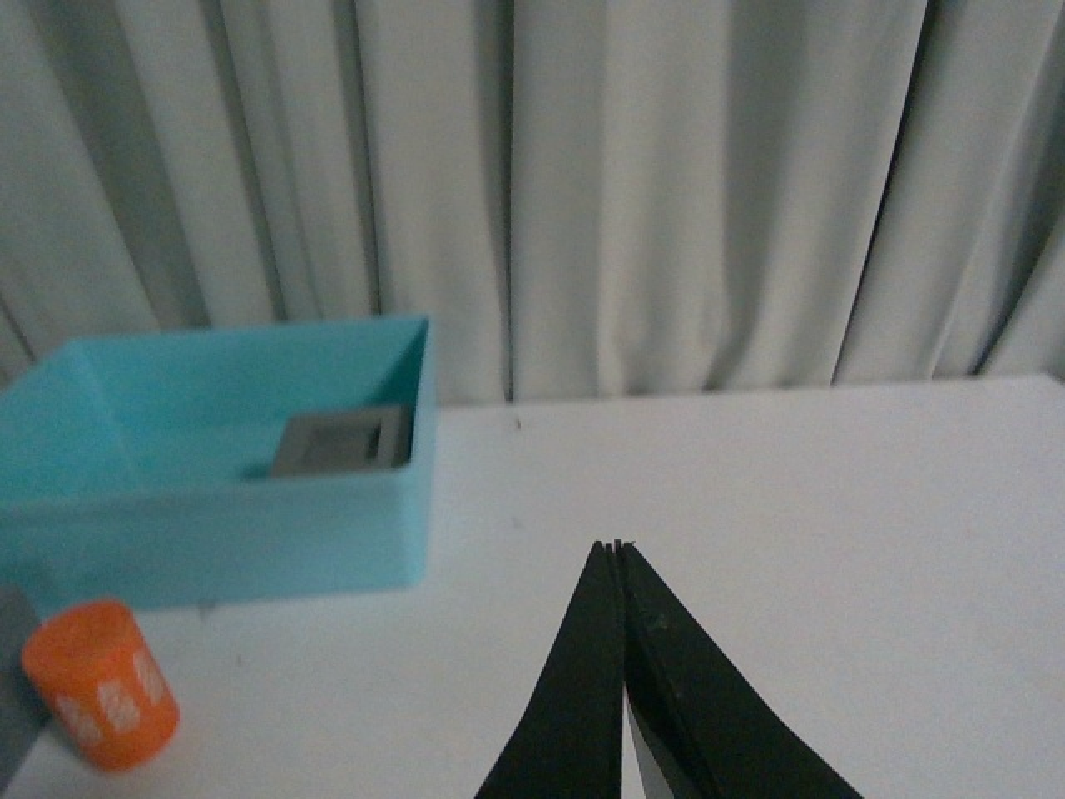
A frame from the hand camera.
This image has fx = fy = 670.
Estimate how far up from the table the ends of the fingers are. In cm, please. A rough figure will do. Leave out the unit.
28
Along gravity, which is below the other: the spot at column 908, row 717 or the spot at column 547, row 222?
spot at column 908, row 717
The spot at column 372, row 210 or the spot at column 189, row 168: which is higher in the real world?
spot at column 189, row 168
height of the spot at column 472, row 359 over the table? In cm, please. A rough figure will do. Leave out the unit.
5
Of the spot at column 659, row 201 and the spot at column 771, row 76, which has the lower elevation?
spot at column 659, row 201
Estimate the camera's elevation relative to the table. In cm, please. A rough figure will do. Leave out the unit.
35
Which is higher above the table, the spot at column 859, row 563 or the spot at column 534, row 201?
spot at column 534, row 201
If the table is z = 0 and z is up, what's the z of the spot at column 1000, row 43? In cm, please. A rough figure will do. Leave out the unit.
31
